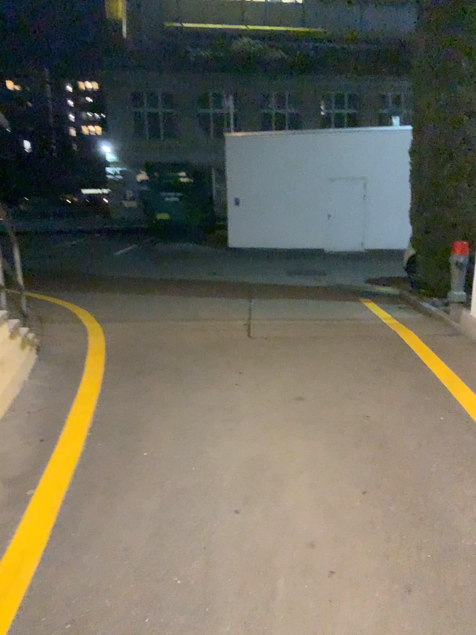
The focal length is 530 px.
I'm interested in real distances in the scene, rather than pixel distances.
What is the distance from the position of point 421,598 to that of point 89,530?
1379mm

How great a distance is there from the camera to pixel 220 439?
3154 millimetres

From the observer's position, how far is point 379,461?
112 inches

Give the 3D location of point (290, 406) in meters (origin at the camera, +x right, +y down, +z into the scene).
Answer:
(0.36, 0.66, 3.61)

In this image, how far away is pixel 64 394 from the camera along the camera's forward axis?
12.7 ft

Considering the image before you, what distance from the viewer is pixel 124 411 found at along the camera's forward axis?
3.56 m

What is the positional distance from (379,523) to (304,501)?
0.36 m

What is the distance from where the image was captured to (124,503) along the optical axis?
2506mm

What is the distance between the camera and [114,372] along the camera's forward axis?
171 inches

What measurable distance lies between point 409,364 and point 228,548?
2713mm

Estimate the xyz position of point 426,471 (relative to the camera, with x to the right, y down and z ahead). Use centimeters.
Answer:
(98, 84, 273)

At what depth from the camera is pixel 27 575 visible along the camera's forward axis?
80.2 inches

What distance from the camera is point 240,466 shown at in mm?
2836

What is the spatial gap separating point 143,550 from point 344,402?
1.90 m

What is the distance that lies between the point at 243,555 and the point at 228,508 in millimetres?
336

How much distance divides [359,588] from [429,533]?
0.48 m

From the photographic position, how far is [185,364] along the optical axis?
14.9ft

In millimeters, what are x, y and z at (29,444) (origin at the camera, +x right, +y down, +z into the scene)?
(-1230, 792, 3119)
